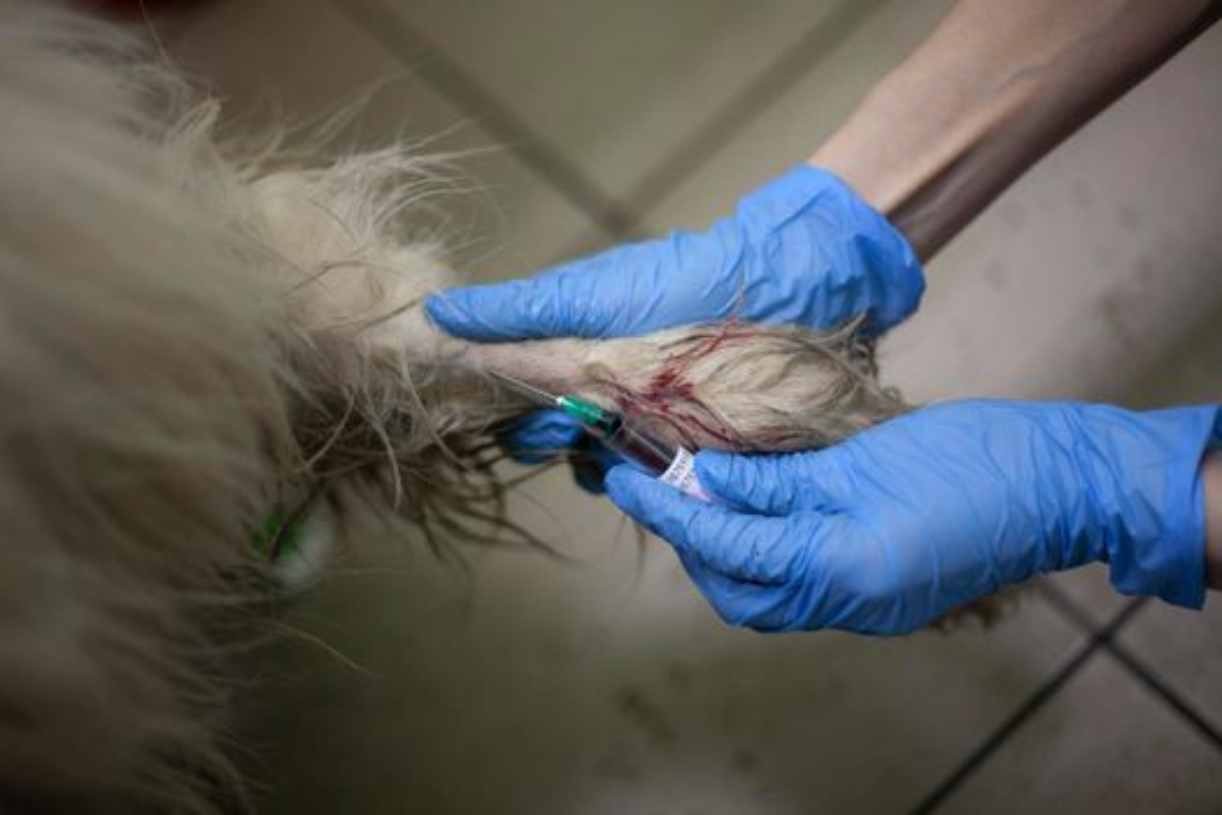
### What is the distance between the camera and the needle? (in cm) Number only.
39.7

### Find the depth of the syringe barrel. (in cm) Number only.
39.7

### How far is it from the syringe at <622, 438> over to the needle at <524, 390>? (in cm) Number only.
3.7

